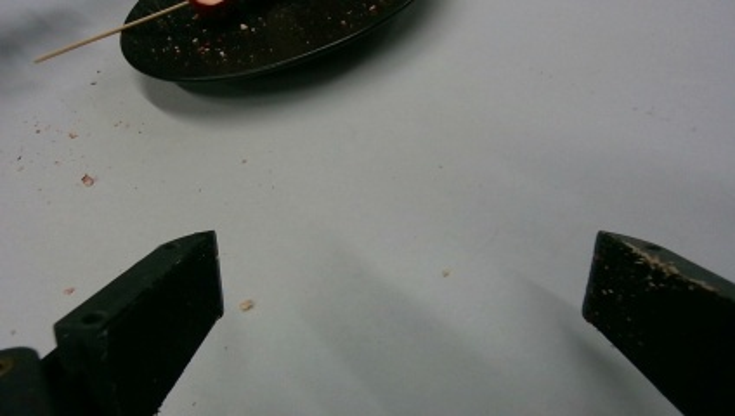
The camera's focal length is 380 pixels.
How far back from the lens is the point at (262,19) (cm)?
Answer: Approximately 23.3 cm.
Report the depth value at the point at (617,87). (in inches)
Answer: 6.1 in.
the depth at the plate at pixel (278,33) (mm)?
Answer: 217 mm, roughly.
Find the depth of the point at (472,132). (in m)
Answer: 0.157 m or so.
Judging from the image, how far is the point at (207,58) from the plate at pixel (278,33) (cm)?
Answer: It's about 4.2 cm.
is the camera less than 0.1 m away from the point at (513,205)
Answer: No.
